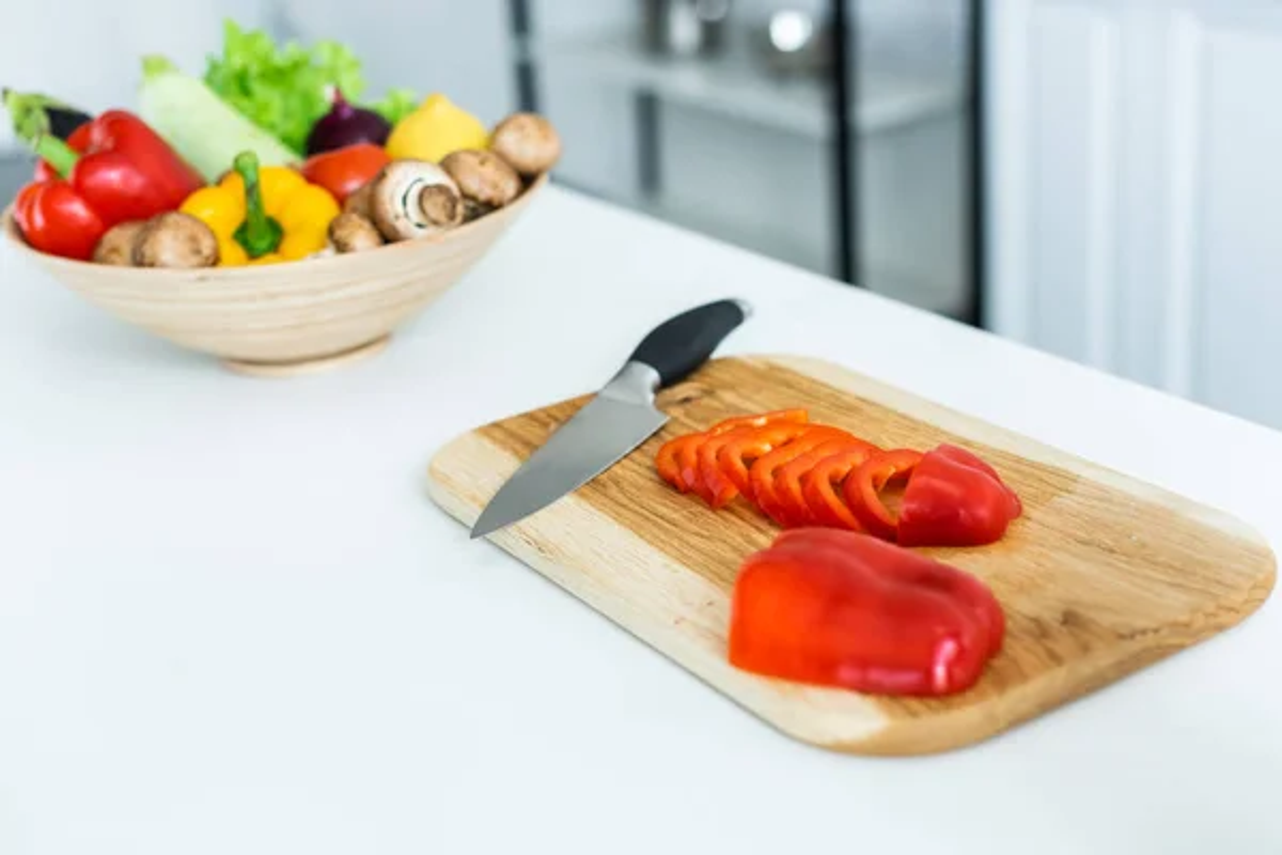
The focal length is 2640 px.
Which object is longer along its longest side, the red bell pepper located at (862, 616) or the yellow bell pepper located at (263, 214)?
The red bell pepper.
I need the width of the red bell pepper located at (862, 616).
Roughly 0.2 ft.
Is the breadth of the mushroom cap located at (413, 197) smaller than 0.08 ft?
No.
